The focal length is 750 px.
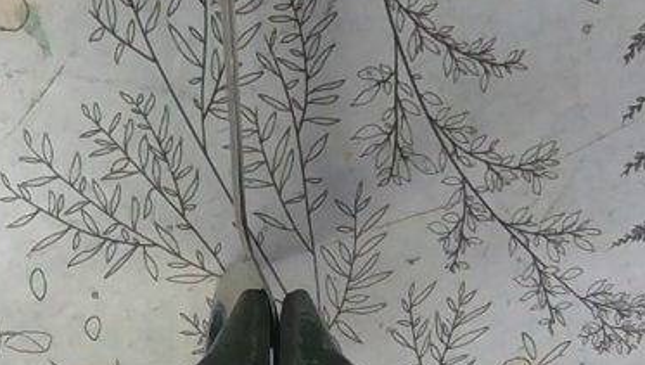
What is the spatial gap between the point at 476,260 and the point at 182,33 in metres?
0.082

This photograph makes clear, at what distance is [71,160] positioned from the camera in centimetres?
14.7

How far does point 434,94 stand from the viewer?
0.155 metres

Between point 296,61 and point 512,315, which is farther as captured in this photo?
point 512,315

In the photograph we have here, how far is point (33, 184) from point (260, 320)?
59mm

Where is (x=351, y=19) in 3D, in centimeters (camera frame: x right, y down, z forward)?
(0.5, -3.1, 14.7)

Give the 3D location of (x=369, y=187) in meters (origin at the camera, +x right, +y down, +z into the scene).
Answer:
(0.010, 0.001, 0.160)

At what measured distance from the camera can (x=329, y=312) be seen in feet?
0.556

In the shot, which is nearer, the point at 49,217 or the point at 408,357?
the point at 49,217

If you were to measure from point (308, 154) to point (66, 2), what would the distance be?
0.181ft

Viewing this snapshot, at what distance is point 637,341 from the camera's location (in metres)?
0.187

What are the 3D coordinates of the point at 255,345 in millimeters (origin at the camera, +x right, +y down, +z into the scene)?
(-10, 24, 109)

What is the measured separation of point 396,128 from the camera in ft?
0.512

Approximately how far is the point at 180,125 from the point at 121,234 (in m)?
0.027

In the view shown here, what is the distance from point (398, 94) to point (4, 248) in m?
0.087

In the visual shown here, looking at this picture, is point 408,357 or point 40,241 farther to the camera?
point 408,357

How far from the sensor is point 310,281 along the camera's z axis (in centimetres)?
16.6

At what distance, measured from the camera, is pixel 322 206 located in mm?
160

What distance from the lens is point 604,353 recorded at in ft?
0.614

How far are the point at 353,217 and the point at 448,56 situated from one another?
3.9 centimetres

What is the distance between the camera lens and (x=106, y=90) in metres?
0.143
